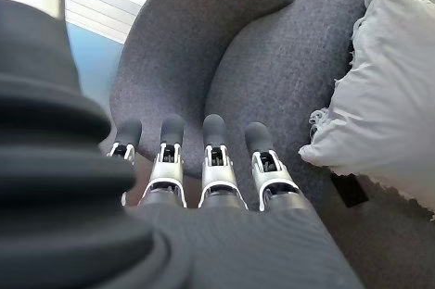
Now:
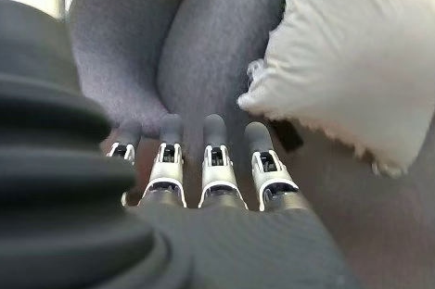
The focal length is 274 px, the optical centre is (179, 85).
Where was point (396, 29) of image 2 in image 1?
out of view
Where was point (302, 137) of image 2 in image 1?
[369, 194]
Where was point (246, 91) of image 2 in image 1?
[309, 141]
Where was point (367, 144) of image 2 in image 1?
out of view
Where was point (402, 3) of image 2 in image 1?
out of view
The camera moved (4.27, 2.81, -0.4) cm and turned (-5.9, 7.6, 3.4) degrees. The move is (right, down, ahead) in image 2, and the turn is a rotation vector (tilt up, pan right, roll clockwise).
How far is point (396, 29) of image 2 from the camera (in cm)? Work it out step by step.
In image 1: out of view, so can't triangulate
Depth ≈ 49.2 cm
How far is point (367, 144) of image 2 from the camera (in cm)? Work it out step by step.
In image 1: out of view, so can't triangulate
Depth ≈ 61.4 cm
